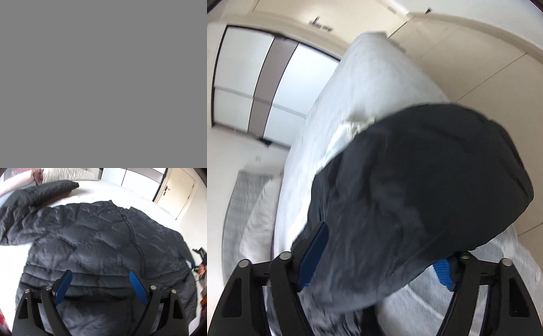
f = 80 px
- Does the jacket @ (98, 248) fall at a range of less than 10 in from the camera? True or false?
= true
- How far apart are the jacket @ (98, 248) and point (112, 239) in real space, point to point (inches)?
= 2.1
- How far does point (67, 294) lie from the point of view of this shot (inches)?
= 4.6
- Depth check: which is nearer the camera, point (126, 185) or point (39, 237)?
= point (39, 237)
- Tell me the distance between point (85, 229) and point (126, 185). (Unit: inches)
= 86.6
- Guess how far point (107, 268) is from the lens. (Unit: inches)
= 6.3
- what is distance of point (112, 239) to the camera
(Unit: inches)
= 8.2
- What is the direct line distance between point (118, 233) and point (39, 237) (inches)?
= 8.4
